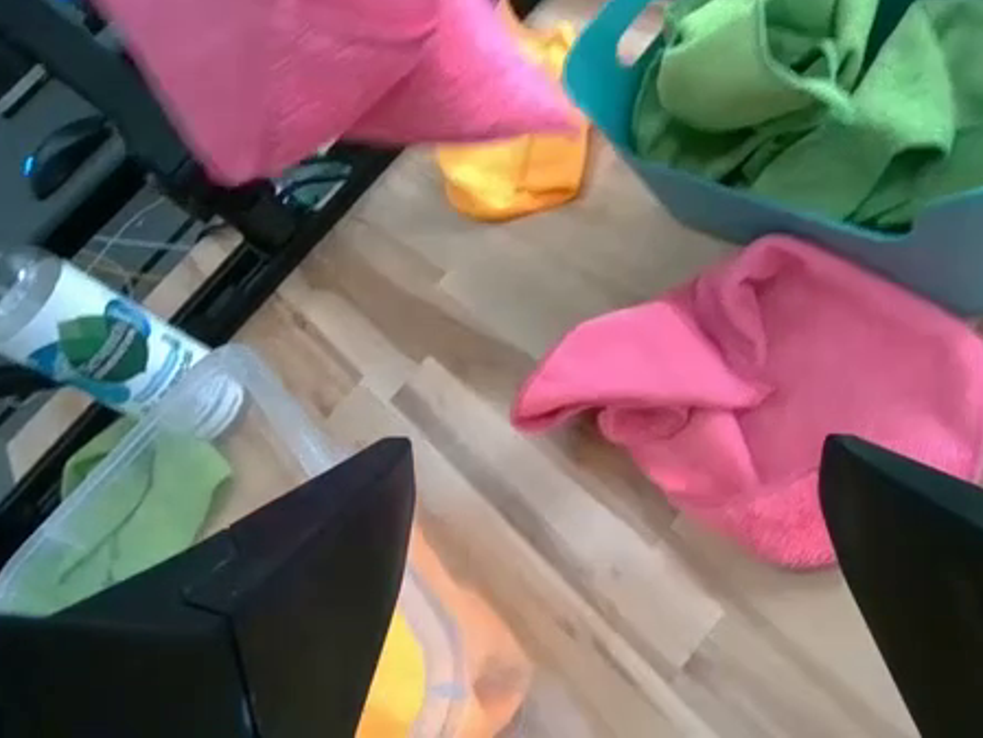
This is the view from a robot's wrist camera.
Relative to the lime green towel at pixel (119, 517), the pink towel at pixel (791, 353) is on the right in the image.
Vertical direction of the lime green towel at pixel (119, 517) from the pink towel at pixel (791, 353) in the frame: down
